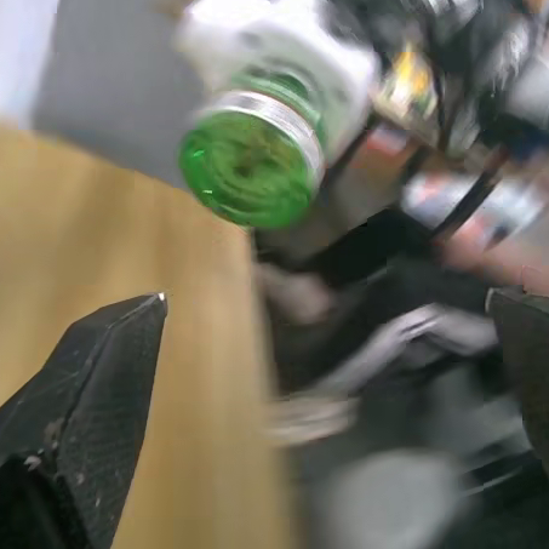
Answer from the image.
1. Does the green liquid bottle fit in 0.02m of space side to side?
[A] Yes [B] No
[B]
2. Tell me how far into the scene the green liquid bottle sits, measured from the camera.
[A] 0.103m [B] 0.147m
[B]
